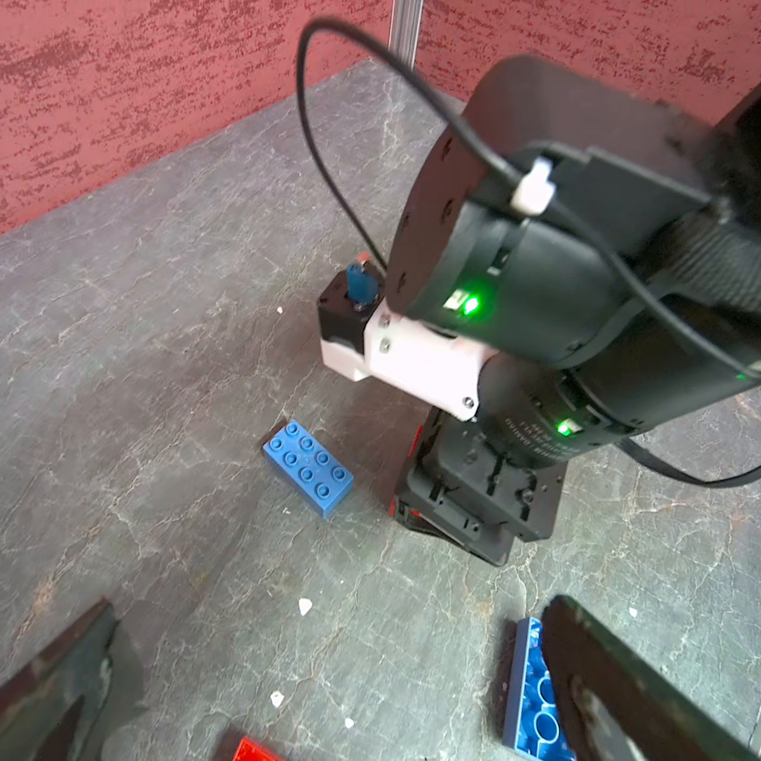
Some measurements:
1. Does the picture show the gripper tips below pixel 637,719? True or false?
False
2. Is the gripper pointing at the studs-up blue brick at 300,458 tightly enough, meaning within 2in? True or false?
False
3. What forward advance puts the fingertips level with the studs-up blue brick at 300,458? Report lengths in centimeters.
19.0cm
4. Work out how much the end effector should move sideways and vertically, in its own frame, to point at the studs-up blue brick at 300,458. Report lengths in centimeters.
Left 2.3cm, down 10.1cm
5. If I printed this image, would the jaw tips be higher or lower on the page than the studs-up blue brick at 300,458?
Lower
